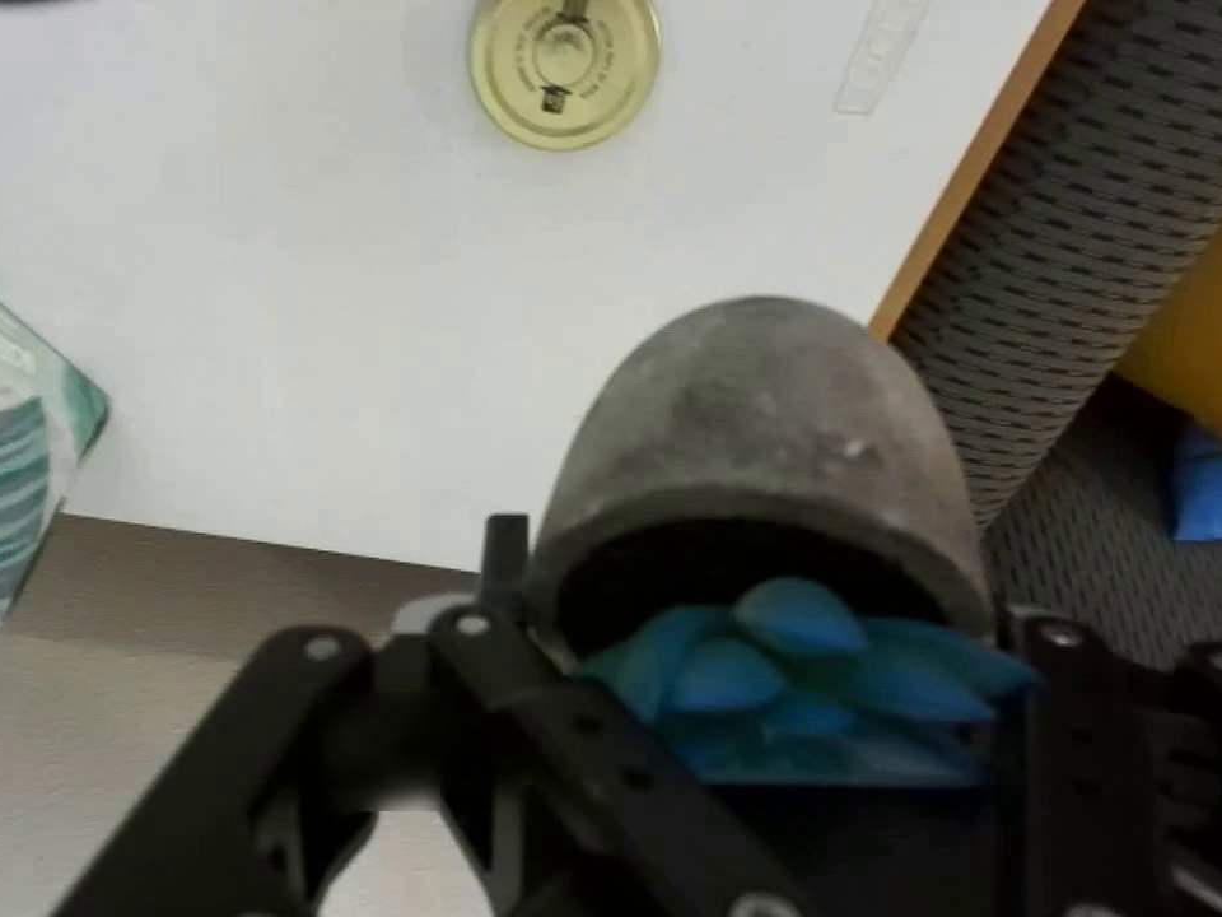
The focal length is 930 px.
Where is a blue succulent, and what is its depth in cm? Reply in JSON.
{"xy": [810, 699], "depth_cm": 10.3}
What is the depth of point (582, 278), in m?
0.383
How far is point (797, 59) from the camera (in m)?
0.333
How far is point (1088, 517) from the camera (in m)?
0.636
